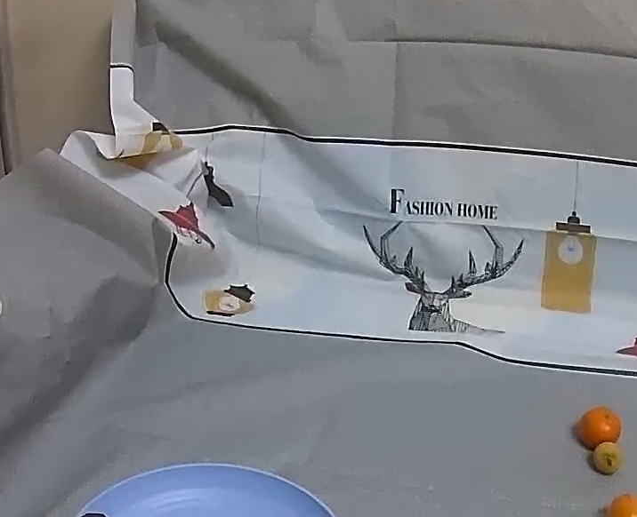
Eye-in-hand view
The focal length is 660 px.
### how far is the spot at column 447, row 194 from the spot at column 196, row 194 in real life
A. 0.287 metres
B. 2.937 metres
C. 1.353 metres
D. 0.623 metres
A

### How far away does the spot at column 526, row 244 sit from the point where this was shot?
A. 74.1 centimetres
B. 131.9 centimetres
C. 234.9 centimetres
A

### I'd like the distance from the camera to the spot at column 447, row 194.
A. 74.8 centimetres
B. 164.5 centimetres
A

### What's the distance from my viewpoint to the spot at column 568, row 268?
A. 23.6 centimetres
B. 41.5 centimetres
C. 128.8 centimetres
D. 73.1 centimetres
D

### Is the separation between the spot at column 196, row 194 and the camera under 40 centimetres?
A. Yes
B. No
B

